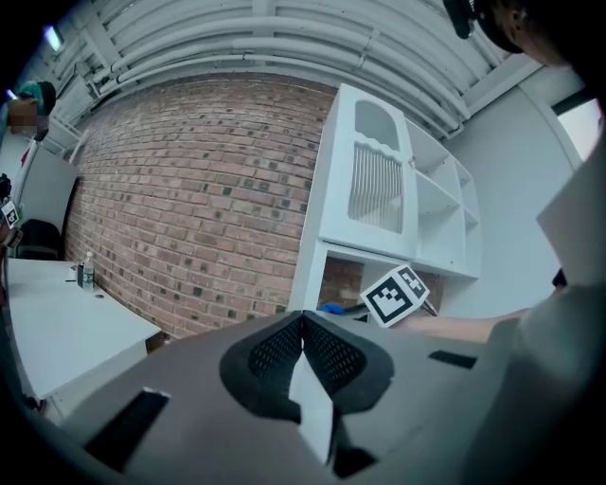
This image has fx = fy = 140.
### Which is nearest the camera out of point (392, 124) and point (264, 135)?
Point (392, 124)

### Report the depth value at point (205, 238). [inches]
About 22.0 inches

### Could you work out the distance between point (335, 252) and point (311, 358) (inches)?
About 10.5 inches

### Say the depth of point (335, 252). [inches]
About 13.4 inches

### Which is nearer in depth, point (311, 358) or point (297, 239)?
Point (311, 358)

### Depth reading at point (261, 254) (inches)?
About 23.4 inches

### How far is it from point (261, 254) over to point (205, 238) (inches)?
About 10.3 inches

